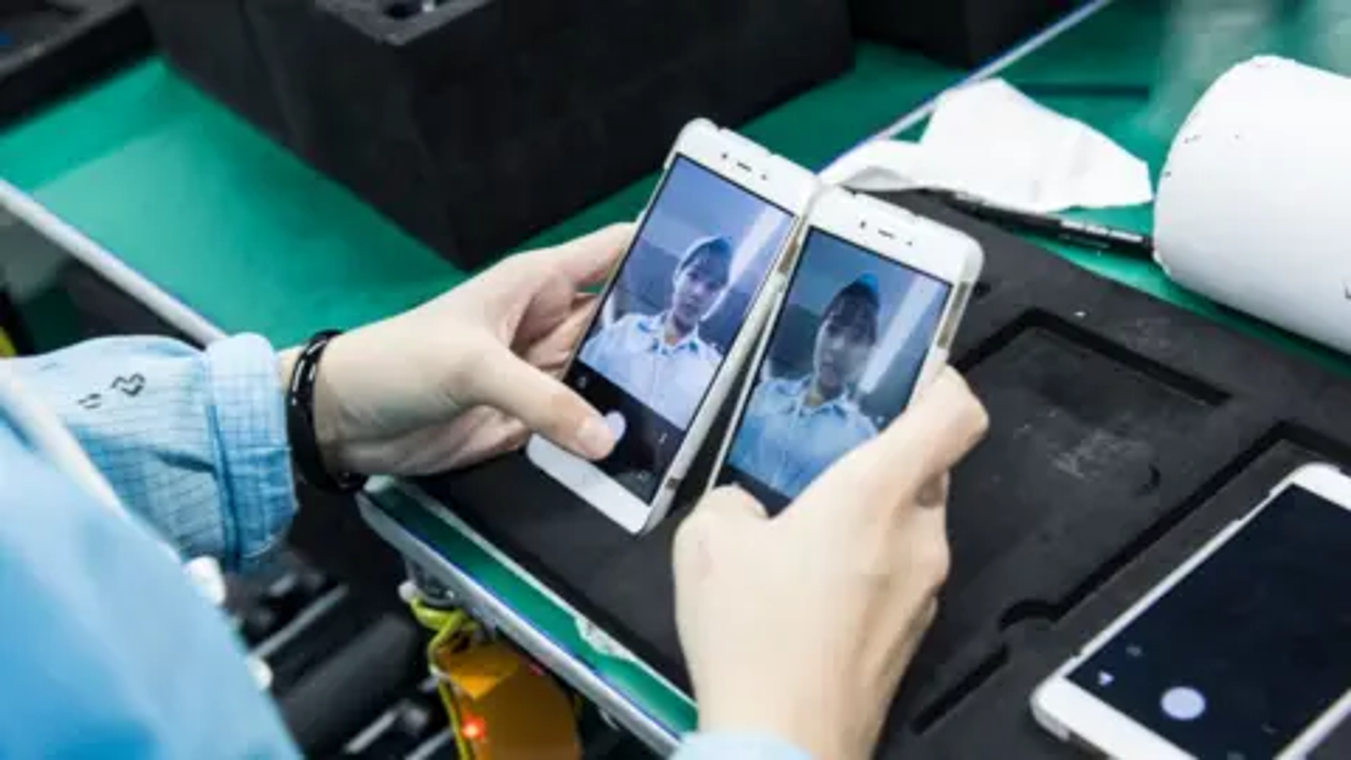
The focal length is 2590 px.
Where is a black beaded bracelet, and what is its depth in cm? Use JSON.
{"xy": [308, 420], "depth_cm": 102.1}
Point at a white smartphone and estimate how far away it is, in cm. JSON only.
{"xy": [679, 319], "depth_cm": 97.5}
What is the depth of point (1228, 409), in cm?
93.7
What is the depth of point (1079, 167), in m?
1.118
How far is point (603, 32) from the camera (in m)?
1.149
